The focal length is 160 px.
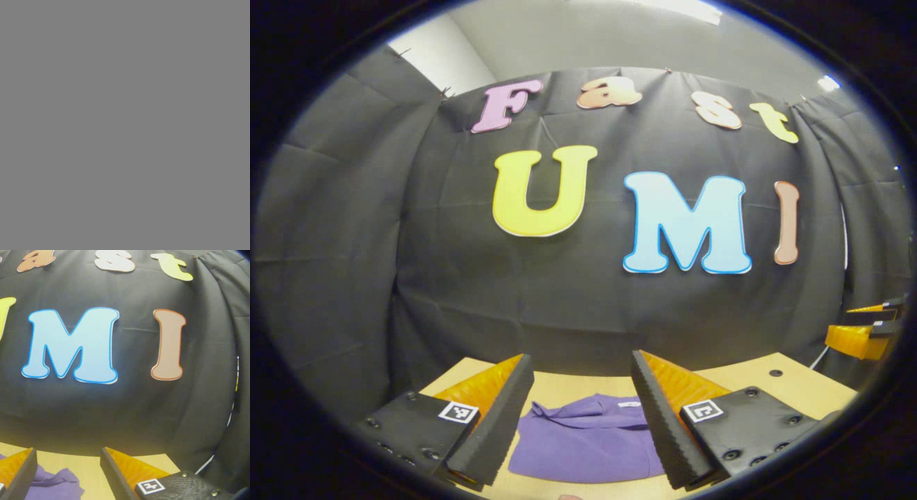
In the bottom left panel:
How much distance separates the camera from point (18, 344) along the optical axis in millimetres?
480

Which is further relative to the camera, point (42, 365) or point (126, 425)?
point (126, 425)

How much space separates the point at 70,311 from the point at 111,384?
345mm

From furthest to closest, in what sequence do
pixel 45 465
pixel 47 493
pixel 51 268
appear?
pixel 51 268 > pixel 45 465 > pixel 47 493

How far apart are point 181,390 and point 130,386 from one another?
22.3cm

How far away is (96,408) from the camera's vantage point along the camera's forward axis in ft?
1.75

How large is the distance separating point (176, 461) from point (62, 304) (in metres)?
0.92

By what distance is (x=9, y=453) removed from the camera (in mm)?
414

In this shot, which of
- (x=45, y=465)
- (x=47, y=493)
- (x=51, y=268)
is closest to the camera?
(x=47, y=493)

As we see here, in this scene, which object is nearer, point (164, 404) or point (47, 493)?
point (47, 493)

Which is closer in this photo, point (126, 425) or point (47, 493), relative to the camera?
point (47, 493)

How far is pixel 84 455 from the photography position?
55.1 centimetres

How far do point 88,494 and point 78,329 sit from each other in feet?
2.05

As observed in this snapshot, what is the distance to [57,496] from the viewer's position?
277 mm

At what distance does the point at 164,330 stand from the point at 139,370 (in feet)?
0.67

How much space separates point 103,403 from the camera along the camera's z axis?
535mm

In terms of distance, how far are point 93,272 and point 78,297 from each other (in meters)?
0.18

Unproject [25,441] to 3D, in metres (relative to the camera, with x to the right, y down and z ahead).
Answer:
(-0.390, 0.322, 0.490)

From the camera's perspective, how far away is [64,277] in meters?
0.52

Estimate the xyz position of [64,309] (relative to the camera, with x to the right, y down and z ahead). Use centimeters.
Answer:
(-21.2, -29.0, 51.5)

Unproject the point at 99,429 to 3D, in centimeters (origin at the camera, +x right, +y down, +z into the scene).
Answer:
(-8.6, 23.1, 54.5)

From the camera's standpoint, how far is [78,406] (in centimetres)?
52.0

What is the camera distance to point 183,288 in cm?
60.6
